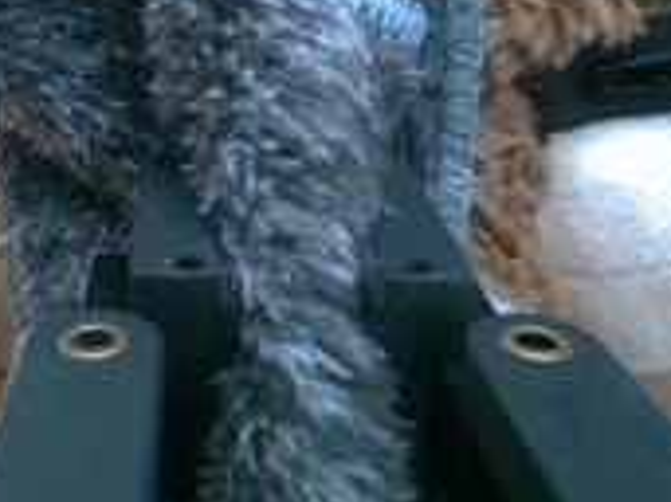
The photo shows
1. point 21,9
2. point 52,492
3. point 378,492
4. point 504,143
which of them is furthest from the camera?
point 504,143

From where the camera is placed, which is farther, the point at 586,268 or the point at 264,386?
the point at 586,268

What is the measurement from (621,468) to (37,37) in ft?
0.287

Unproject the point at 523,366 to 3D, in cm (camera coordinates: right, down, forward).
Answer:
(1.6, 1.0, 7.6)

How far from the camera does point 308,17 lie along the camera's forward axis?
3.81 inches

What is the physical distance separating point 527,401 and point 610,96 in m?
0.133

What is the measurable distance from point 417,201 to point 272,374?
30mm

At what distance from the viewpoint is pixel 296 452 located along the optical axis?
0.080 metres

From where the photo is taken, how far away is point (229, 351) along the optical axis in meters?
0.088

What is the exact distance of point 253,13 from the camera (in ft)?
0.316

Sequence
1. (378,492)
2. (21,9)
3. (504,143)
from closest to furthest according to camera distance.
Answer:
1. (378,492)
2. (21,9)
3. (504,143)

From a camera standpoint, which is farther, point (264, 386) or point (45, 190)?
point (45, 190)

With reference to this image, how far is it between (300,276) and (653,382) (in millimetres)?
238

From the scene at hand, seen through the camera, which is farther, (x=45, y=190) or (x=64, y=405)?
(x=45, y=190)

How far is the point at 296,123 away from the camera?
94mm

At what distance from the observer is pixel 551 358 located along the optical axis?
7.8 cm

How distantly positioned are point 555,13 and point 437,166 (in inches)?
2.08

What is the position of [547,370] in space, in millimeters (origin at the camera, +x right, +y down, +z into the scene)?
(18, 10, 76)

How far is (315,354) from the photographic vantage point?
3.28 inches

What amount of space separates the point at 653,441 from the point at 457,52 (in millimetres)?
91

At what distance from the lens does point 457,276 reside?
0.288 ft

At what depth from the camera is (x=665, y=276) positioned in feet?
0.627

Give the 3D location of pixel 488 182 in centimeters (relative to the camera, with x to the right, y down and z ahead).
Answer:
(3.0, -1.4, 17.8)
